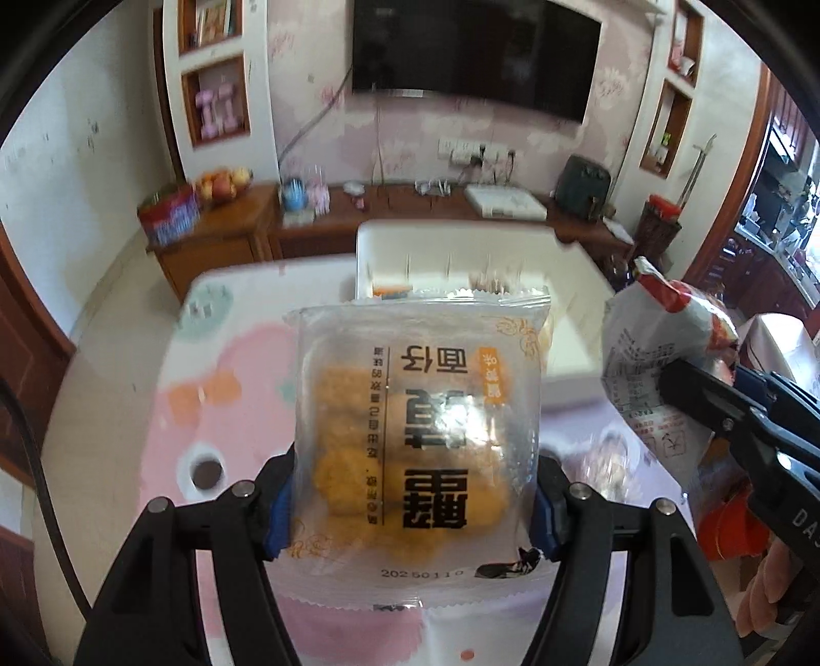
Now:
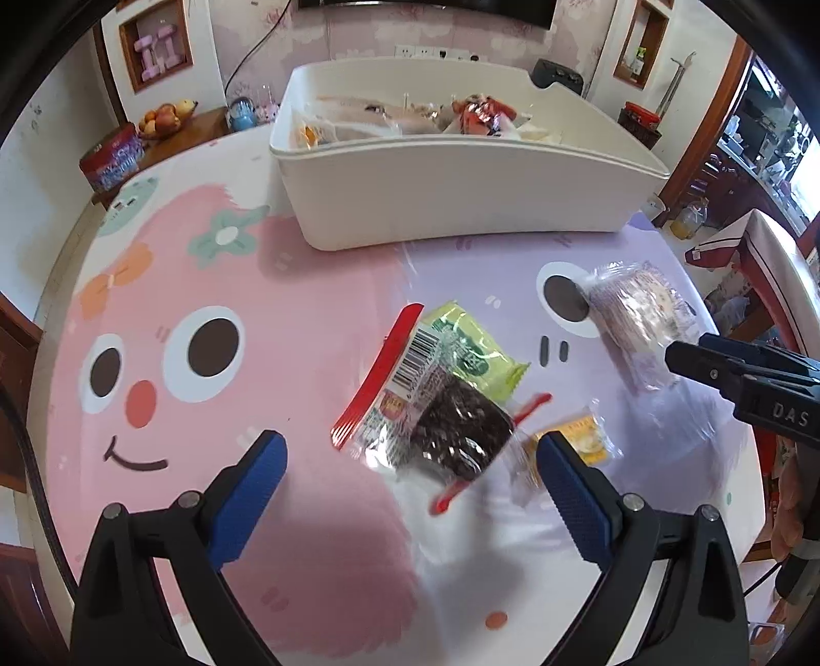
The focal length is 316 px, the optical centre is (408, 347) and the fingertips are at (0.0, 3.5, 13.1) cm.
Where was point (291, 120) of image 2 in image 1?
[360, 310]
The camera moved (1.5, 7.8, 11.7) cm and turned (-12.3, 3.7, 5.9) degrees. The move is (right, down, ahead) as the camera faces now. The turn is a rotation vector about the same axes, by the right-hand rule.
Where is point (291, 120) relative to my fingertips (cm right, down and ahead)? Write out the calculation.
Same point in image 1: (360, 310)
Lens distortion: too large to triangulate
Depth by eye ≈ 17.9 cm
Right of the camera ≈ -8.7 cm
Down from the camera ≈ -17.0 cm
Offset = (right, down, depth) - fingertips = (-8.7, -17.0, 17.9) - (0.0, 3.5, 13.1) = (-8.7, -20.5, 4.8) cm
Is that point where the fingertips would close? no
